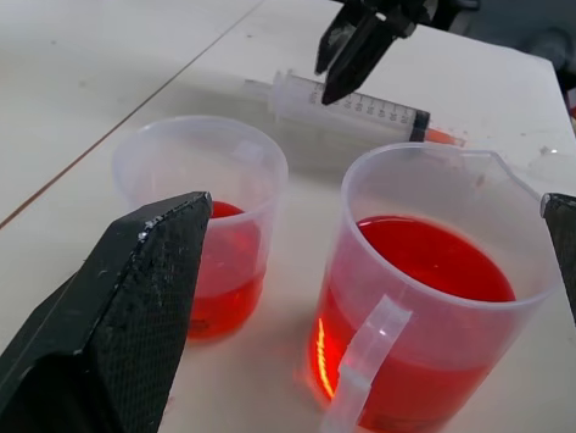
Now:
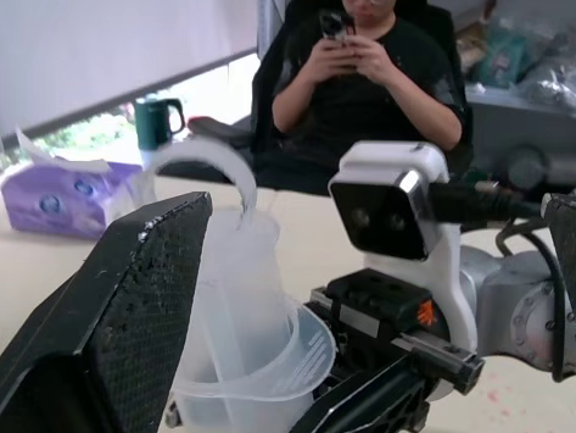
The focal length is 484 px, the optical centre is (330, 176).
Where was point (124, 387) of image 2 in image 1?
on the gripper
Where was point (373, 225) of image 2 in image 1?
moved
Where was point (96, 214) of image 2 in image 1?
out of view
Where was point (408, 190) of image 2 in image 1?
out of view
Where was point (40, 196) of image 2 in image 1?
out of view
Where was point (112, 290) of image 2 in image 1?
on the gripper
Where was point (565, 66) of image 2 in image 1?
out of view
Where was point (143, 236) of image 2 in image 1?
on the gripper
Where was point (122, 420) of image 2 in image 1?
on the gripper
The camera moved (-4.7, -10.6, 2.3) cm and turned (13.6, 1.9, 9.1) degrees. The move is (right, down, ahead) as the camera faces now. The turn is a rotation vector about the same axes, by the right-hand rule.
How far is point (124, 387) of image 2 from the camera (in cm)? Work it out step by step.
In image 1: it moves with the camera, so can't triangulate
Estimated depth: about 6.5 cm
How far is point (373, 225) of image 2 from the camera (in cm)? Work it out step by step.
In image 1: it moved, so can't triangulate
Estimated depth: about 21.5 cm
